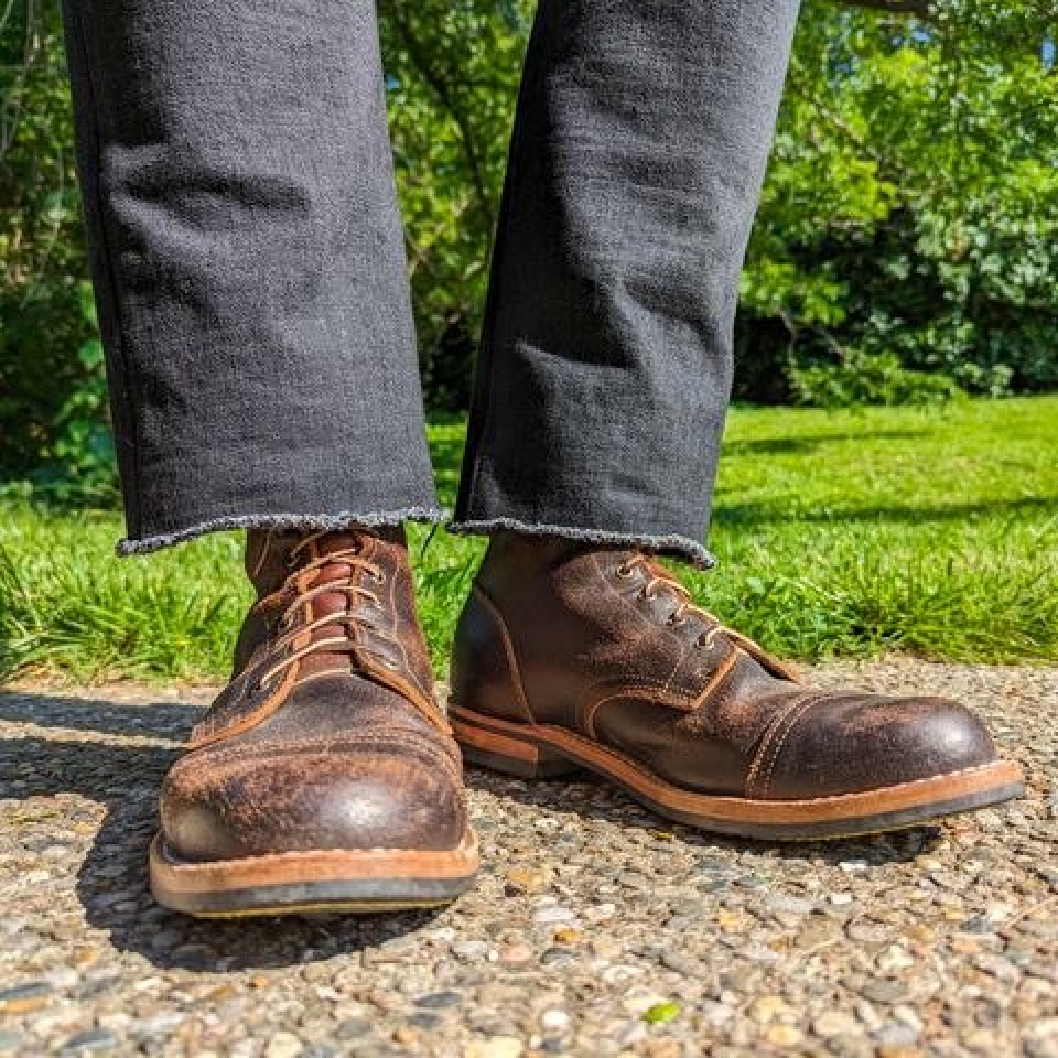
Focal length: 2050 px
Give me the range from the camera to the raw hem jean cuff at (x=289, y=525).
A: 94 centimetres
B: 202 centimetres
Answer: A: 94 centimetres
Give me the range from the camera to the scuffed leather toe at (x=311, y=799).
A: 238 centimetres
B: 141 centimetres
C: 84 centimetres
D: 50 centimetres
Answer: C: 84 centimetres
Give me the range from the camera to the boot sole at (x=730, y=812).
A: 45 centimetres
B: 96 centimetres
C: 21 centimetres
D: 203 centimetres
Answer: B: 96 centimetres
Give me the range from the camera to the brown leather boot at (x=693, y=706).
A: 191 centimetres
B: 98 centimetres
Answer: B: 98 centimetres
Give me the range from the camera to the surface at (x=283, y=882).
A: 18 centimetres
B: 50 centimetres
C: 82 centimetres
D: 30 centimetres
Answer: C: 82 centimetres
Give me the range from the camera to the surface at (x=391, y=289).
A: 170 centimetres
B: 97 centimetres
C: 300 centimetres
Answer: B: 97 centimetres
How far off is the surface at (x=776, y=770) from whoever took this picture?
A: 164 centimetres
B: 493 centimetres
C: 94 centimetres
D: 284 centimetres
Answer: C: 94 centimetres
